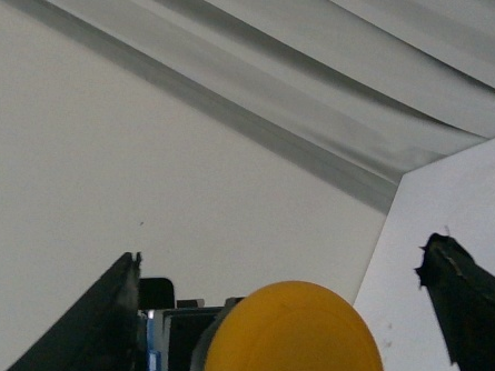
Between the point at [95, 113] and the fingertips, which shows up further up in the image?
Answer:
the point at [95, 113]
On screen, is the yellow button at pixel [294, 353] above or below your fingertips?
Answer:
below
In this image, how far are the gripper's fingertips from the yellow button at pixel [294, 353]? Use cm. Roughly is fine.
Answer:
3
